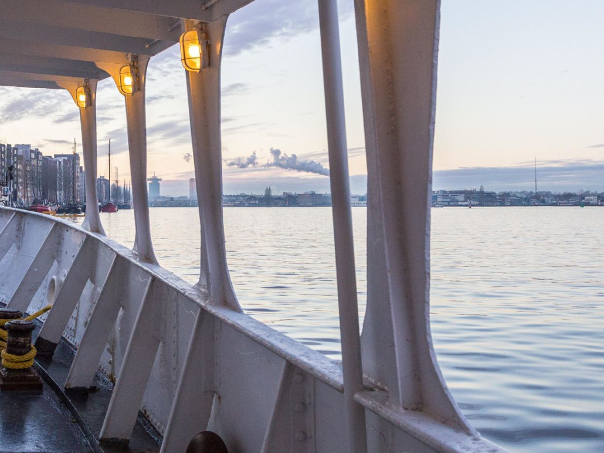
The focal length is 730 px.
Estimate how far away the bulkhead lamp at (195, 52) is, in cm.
487.1
